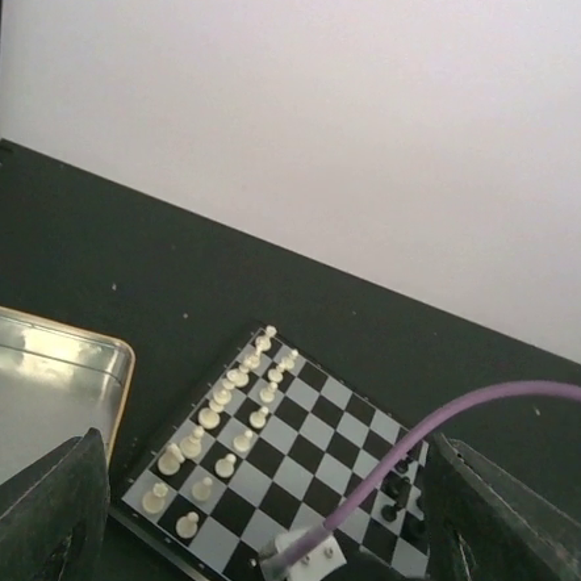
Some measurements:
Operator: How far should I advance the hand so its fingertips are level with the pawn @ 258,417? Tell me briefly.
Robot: Approximately 32.7 cm.
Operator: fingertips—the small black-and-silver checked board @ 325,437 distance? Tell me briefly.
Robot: It's 44.8 cm.
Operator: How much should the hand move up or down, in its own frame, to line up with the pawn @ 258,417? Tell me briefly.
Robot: Move 25.8 cm down.
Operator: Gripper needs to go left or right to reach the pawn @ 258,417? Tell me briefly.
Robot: Pretty sure it's left.
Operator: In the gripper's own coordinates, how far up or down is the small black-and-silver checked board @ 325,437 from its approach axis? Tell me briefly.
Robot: Go 29.1 cm down.
